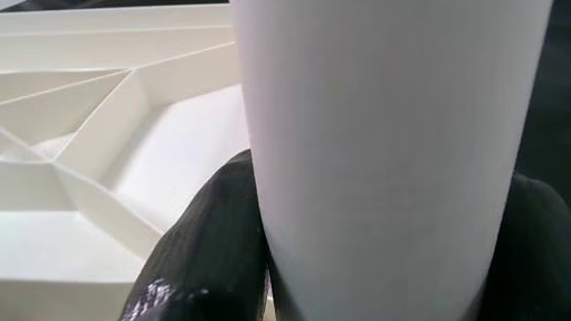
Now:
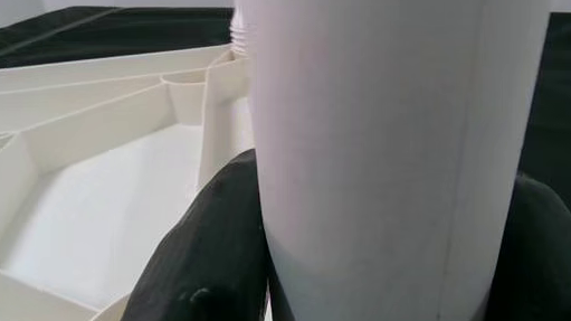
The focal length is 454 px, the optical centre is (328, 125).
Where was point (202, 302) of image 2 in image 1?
on the gripper
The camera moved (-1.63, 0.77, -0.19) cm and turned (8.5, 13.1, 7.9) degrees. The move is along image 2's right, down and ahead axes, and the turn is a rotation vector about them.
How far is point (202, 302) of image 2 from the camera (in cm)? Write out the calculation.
In image 1: it moves with the camera, so can't triangulate
Depth by eye ≈ 5.5 cm
